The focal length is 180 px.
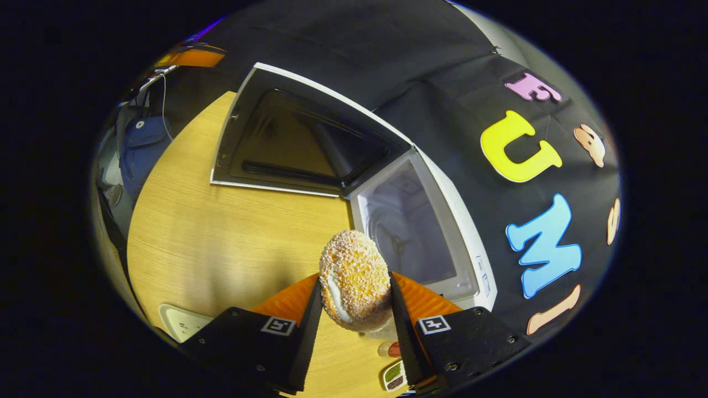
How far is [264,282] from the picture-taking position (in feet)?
0.78

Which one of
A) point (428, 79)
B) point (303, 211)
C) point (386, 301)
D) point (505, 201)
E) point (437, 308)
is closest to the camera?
point (437, 308)

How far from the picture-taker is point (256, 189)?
0.32 meters

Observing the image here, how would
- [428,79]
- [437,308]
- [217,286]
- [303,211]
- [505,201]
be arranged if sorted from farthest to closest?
[428,79] > [505,201] > [303,211] > [217,286] > [437,308]

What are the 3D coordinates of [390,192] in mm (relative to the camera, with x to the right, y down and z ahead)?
(90, -30, 428)

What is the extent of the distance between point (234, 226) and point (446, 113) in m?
0.96

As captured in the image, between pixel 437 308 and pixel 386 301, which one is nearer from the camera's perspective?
pixel 437 308

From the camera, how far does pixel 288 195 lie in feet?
1.22

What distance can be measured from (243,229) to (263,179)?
121 mm

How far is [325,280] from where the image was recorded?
4.94 inches

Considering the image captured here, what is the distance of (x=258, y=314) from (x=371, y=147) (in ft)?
1.13

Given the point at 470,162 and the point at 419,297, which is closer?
the point at 419,297

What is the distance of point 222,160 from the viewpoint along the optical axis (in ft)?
0.75

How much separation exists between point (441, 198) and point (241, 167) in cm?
36.2

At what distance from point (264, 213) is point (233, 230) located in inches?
2.95

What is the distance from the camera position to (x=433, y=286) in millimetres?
233

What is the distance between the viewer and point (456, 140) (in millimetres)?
669

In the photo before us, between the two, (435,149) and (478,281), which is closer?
(478,281)

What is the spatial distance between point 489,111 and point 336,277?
0.96 metres

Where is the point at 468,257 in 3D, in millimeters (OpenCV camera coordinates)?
(171, 91, 213)

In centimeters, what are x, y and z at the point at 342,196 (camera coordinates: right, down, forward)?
(-3.4, -2.1, 49.0)

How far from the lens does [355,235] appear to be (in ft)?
0.47

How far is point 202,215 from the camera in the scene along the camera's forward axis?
214 mm
